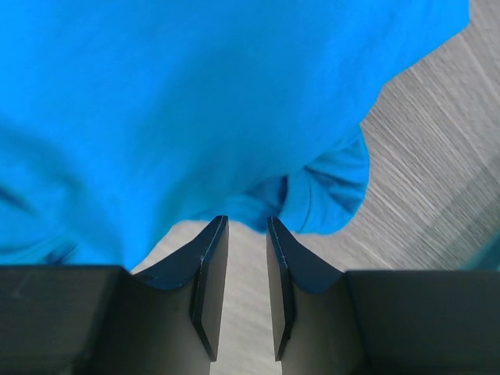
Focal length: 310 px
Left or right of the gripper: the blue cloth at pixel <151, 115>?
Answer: left
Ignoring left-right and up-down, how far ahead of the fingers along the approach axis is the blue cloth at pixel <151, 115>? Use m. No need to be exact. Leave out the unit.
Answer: 0.02
